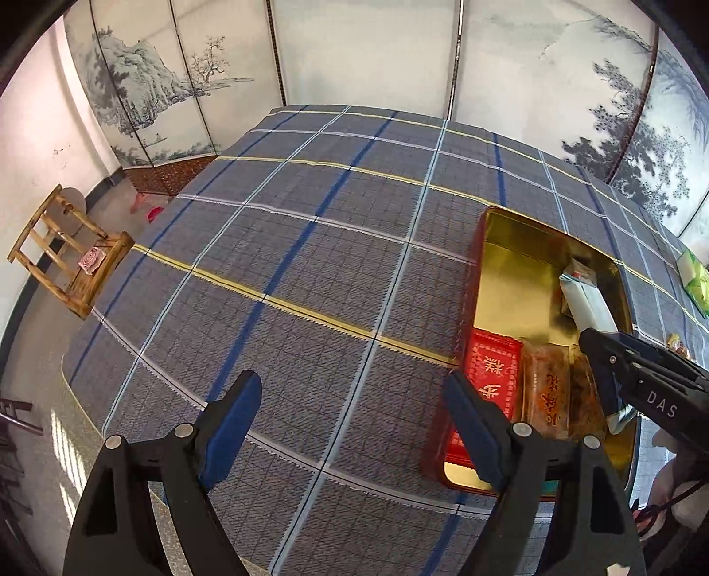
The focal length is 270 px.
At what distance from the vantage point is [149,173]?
3.804 feet

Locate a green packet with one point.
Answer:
(696, 275)

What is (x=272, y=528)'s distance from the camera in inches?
5.39

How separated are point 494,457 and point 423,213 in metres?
0.268

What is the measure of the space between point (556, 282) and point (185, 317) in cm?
38.2

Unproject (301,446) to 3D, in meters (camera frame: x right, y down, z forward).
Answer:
(-0.036, 0.102, 0.171)

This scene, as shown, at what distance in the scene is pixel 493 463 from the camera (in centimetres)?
6.1

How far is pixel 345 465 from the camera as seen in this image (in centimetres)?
16.3

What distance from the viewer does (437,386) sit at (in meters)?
0.190

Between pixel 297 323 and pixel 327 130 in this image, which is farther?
pixel 327 130

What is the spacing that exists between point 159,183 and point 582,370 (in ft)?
6.185

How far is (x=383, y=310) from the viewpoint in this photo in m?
0.225

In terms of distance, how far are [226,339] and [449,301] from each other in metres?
0.195

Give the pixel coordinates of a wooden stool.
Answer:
(67, 253)

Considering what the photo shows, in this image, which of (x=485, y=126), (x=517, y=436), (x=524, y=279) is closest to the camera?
(x=517, y=436)

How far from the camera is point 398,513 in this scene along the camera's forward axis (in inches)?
5.62

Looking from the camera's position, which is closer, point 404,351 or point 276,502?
point 276,502

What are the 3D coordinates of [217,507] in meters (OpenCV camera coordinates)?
(-0.101, 0.155, 0.142)

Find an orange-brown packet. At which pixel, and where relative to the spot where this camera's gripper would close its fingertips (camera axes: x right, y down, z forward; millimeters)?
[545,390], offset (145, 32, 30)

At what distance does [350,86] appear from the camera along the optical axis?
22.47 inches
